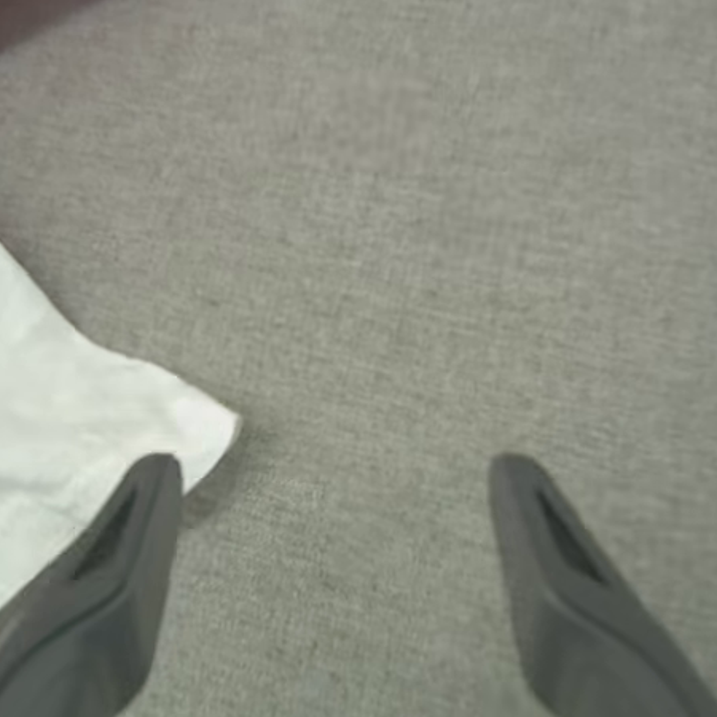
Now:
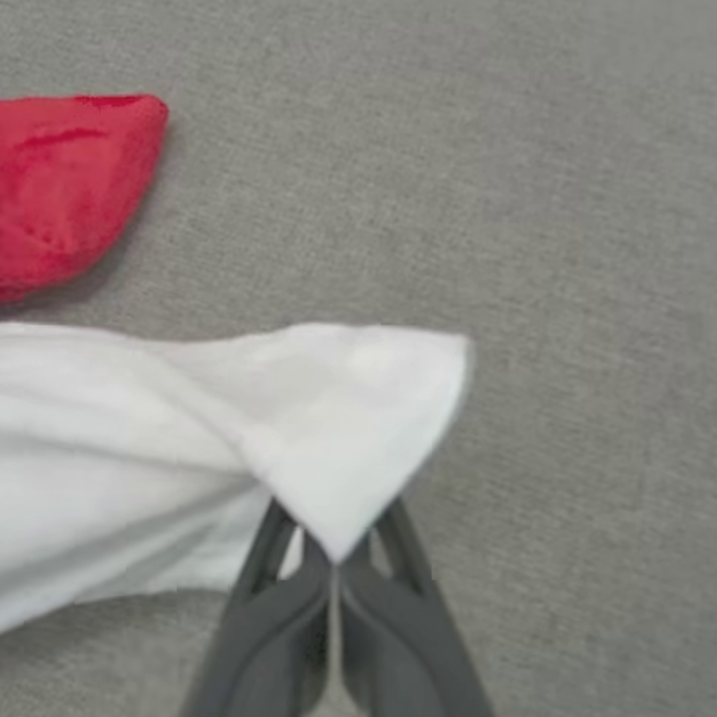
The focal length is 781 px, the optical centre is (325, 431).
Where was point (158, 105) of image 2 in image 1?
out of view
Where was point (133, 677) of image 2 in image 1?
[370, 243]
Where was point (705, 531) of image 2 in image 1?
out of view
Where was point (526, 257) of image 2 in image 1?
out of view
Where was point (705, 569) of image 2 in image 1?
out of view
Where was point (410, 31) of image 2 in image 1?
out of view
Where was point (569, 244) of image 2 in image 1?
out of view
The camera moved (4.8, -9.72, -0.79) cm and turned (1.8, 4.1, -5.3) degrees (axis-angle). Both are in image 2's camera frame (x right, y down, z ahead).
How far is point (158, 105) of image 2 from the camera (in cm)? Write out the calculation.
Same point in image 1: out of view, so can't triangulate
Depth ≈ 24.3 cm
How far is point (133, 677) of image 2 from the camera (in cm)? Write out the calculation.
Same point in image 1: (370, 243)
Lens distortion: small
Corrected for the turn = (370, 243) rotated by (-1.8, -4.1, 5.3) degrees = (330, 271)
Shift in y = 271 - 677 = -406 px
Pixels from centre = 271 - 431 = -160 px
Depth = (focal length × move down - pixels from centre × move ahead) / shift = (781 × (-9.72) - (-160) × (-0.79)) / (-406) = (-7591.32 - 126.4) / (-406) = -7717.72 / (-406) = 19.0 cm
